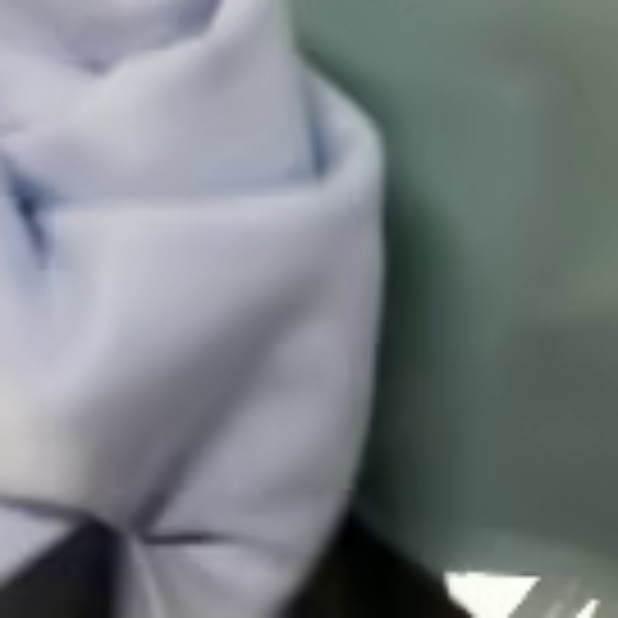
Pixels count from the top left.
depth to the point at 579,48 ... 114 millimetres
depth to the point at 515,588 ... 140 millimetres
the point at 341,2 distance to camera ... 129 millimetres
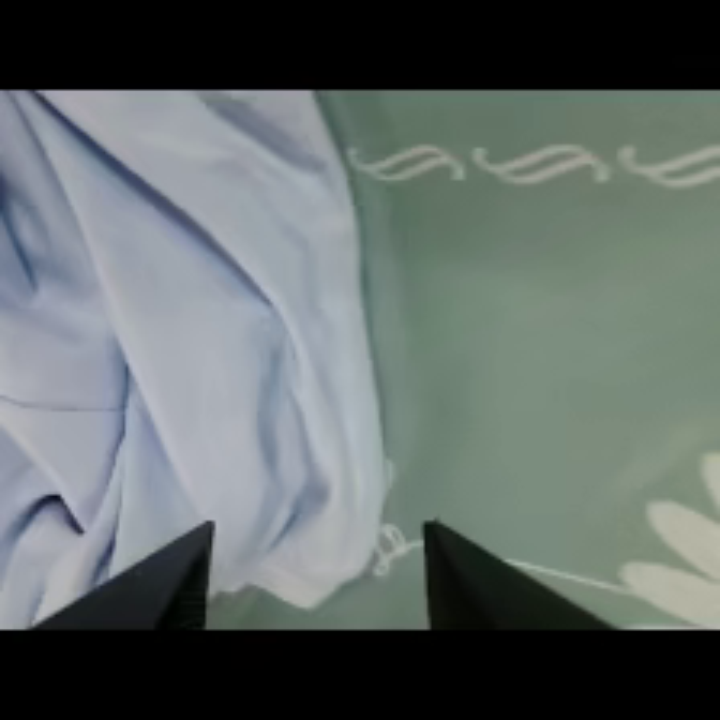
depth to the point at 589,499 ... 201 millimetres
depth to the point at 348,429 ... 217 millimetres
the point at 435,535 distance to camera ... 186 millimetres
